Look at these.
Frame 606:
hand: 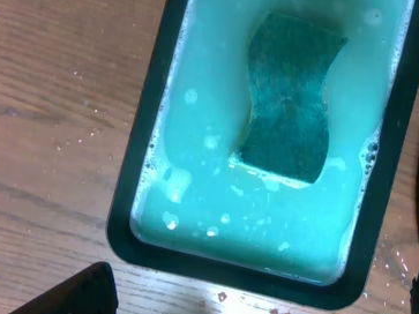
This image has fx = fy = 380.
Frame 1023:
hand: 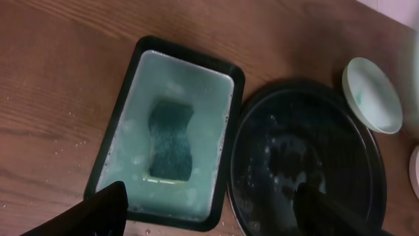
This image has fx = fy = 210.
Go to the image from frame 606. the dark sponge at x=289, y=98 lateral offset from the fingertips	2.0cm to the right.
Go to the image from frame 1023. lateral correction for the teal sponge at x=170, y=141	Left.
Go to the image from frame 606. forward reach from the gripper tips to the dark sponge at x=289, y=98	20.8cm.
